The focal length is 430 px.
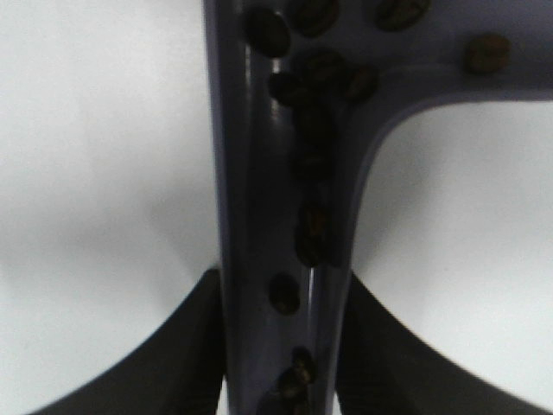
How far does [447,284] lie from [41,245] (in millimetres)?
119

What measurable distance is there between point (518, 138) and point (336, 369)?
0.075 meters

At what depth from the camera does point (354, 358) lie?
0.300ft

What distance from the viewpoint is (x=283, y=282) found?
0.424ft

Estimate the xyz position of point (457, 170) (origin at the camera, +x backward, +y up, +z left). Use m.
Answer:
(-0.113, 0.005, -0.048)

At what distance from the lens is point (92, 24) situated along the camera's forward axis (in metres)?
0.093

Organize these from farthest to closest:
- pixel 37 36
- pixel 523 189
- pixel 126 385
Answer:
pixel 523 189 → pixel 37 36 → pixel 126 385

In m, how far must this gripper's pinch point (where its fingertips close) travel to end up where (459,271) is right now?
0.057

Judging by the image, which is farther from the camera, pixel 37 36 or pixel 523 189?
pixel 523 189

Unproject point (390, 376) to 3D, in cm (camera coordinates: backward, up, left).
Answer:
(-7.0, -3.0, -1.9)

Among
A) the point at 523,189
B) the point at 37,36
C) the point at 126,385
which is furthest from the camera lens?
the point at 523,189

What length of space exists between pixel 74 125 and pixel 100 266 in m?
0.043

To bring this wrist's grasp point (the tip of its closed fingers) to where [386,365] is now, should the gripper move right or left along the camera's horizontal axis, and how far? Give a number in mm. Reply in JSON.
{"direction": "right", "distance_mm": 19}

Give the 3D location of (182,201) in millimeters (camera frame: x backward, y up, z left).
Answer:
(-115, -4, 25)

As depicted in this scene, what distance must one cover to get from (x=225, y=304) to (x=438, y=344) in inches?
3.11

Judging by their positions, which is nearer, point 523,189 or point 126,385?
point 126,385

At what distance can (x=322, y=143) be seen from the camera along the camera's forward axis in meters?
0.112

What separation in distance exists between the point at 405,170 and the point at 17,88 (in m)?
0.096

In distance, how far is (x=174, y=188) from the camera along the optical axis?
11.3 cm

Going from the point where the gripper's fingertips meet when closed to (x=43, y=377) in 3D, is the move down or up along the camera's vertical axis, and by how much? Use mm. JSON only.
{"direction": "down", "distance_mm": 32}

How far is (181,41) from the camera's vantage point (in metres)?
0.095

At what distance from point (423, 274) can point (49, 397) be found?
0.133 m

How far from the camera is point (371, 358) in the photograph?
0.078 meters

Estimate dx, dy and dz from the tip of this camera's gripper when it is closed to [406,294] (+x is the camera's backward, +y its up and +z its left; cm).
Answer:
(-1.2, -0.1, -4.1)

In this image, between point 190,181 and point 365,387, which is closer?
point 365,387

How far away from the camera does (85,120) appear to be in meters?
0.103

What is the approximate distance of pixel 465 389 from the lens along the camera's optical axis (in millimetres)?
65
